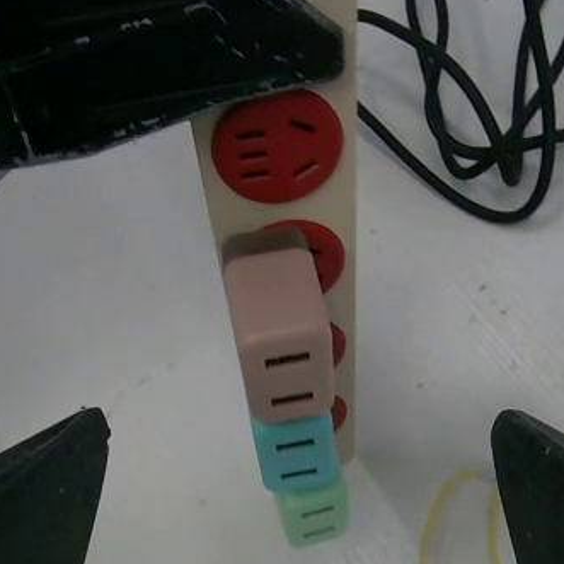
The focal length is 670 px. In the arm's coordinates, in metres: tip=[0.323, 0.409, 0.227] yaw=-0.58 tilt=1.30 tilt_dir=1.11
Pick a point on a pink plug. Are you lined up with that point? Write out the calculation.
Pink plug: pixel (280, 336)
Where the gripper would land if lowered vertically: (472, 536)
Gap right in the image: about -0.013 m
Gap up in the image: about 0.030 m
Image right, in the arm's axes = (cos(yaw), sin(yaw)) = (cos(-0.58), sin(-0.58)) = (0.836, -0.548)
Image up, in the arm's axes = (-sin(yaw), cos(yaw)) = (0.548, 0.836)
Move = gap right * image right + gap up * image up = -0.013 * (0.836, -0.548) + 0.030 * (0.548, 0.836) = (0.006, 0.032) m
New position = tip + move = (0.323, 0.409) + (0.006, 0.032) = (0.329, 0.441) m
Distance to move = sqrt(0.006^2 + 0.032^2) = 0.033 m
Lined up (within 0.02 m)? 0.033 >= 0.02, so no
